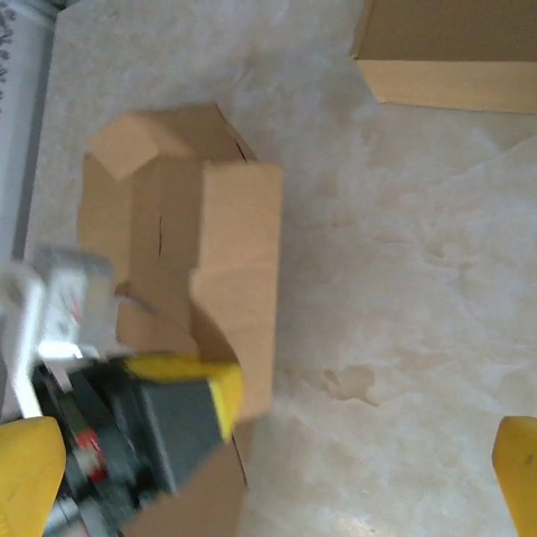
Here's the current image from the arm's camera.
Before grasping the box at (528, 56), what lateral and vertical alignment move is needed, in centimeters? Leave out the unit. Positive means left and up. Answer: [-12.9, 7.5]
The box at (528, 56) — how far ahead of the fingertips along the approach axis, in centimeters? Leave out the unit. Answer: 17.9
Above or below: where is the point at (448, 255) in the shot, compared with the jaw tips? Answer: above
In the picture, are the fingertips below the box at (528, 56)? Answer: yes
